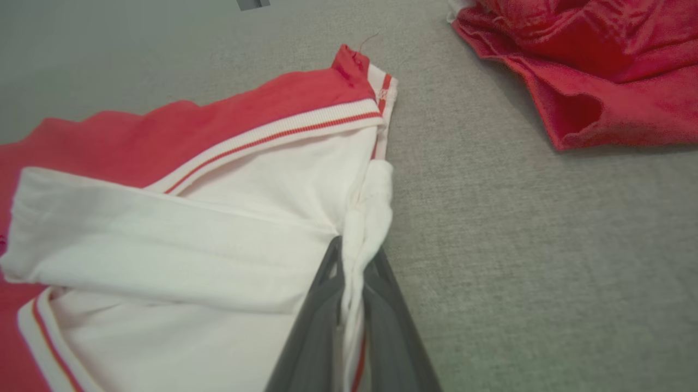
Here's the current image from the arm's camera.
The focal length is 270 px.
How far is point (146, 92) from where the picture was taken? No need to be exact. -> approximately 0.19 metres
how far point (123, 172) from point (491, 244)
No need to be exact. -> approximately 0.18 metres
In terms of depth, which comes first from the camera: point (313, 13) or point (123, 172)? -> point (123, 172)
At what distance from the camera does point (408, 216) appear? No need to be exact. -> approximately 0.11 metres
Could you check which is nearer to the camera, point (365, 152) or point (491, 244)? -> point (491, 244)
